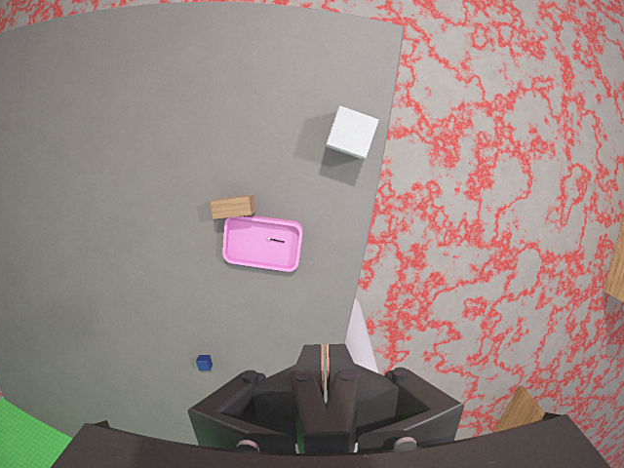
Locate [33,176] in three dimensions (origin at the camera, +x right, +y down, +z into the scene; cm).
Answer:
(-48.0, -9.7, 41.8)

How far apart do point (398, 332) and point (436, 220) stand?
46.5cm

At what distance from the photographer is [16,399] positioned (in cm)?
54.3

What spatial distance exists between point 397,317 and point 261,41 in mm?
1094

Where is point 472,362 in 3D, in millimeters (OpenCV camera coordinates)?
(710, 572, 1264)

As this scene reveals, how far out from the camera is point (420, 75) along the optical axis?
1021mm

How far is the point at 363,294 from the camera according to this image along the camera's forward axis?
1.199 meters

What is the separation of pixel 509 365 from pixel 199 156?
155.7 centimetres

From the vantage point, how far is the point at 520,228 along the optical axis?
1.130 metres

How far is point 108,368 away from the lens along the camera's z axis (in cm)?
49.2

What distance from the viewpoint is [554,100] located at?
1.010 meters

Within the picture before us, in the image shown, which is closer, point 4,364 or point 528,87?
point 4,364

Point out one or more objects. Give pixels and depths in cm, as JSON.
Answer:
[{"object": "block", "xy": [233, 207], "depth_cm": 39.3}, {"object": "tray", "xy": [255, 245], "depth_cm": 43.1}, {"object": "cube", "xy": [352, 133], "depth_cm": 35.5}]

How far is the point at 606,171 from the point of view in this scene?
1059 millimetres

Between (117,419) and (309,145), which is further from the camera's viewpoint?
(117,419)

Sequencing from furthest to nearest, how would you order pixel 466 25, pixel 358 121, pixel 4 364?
pixel 466 25 → pixel 4 364 → pixel 358 121

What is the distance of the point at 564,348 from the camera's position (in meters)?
1.255

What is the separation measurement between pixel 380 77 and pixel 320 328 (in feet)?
1.157
